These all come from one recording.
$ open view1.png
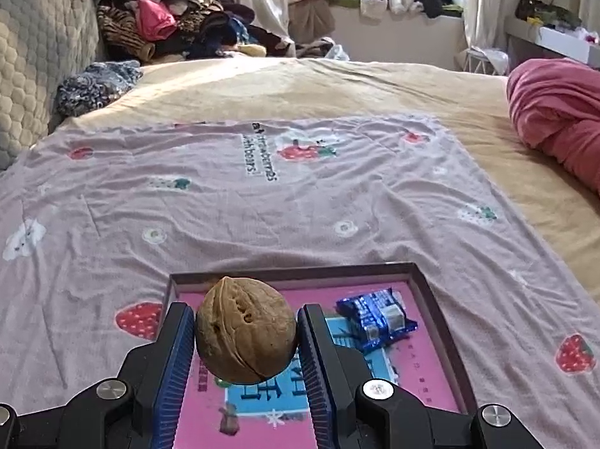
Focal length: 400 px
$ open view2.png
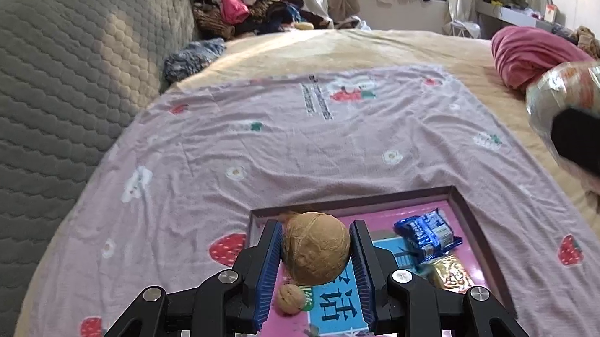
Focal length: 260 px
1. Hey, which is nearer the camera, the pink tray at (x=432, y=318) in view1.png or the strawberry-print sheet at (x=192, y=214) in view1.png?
the pink tray
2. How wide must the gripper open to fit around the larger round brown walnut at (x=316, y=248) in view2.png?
1.2 inches
